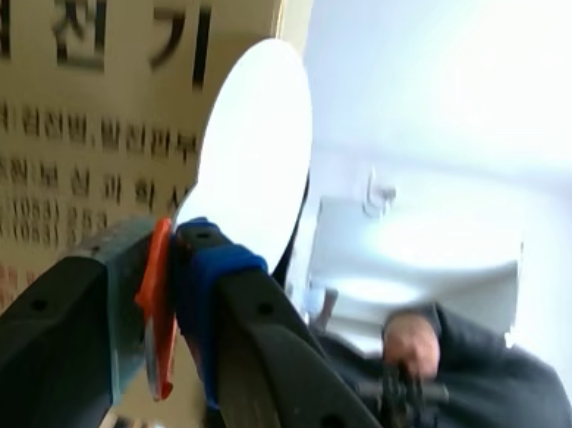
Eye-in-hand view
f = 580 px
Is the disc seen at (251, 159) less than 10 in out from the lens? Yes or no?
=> yes
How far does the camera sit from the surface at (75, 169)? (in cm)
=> Somewhere near 16.5 cm.
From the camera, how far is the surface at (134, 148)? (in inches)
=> Its depth is about 6.3 in.
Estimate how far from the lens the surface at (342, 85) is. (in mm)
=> I'd estimate 2198 mm.
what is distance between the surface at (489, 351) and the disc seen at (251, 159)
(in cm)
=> Estimated: 95.0 cm.
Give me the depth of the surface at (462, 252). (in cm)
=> Roughly 273.4 cm.
